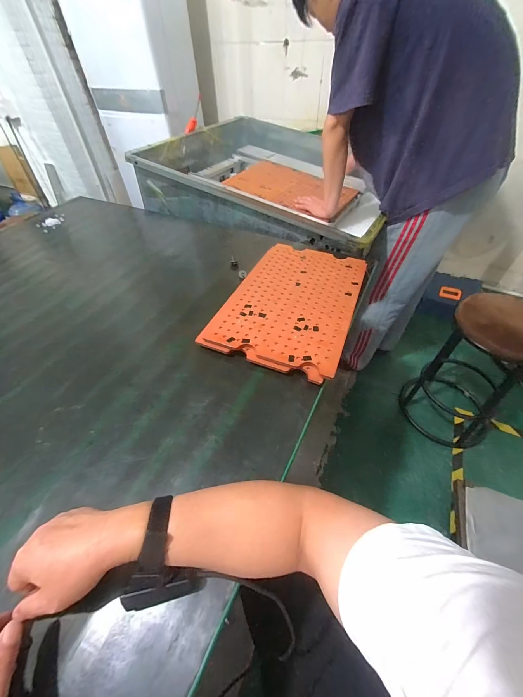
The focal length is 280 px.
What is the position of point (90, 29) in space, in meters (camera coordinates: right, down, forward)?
(-0.779, -1.454, 1.253)

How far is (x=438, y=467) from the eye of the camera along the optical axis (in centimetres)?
105.2

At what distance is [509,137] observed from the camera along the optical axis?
26.20 inches

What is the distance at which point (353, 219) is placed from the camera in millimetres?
1123

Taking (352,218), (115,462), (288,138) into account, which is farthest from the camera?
(288,138)

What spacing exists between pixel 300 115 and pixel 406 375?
144.3 cm

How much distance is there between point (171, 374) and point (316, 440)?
0.82 meters

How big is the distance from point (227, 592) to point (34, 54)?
2.22 meters

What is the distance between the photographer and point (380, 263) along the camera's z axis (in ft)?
3.17

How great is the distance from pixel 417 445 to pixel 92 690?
1.19 m

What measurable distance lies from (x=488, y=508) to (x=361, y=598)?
34.47 inches

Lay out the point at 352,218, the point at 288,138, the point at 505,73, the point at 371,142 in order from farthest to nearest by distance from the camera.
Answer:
the point at 288,138 > the point at 352,218 > the point at 371,142 > the point at 505,73

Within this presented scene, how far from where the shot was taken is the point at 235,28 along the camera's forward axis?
127.0 centimetres

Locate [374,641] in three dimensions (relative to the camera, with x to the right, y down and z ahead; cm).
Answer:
(8.2, 21.3, 20.0)

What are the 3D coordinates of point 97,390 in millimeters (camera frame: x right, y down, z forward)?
(-280, 72, 469)

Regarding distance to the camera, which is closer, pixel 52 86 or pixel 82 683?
pixel 82 683

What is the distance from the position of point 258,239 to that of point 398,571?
789 mm

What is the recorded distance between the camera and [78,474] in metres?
0.38

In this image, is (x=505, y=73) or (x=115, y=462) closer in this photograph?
(x=115, y=462)

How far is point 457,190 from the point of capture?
2.397 feet

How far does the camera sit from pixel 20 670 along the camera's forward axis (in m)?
0.26

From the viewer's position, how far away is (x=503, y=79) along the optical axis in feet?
1.98

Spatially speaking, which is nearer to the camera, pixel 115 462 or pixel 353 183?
pixel 115 462
